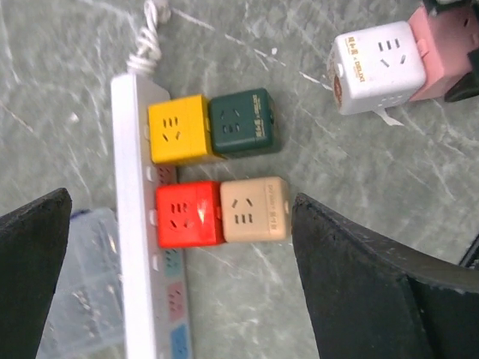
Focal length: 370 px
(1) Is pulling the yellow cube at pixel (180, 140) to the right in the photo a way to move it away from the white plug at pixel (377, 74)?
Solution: no
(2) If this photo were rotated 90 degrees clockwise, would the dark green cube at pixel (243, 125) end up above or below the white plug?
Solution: above
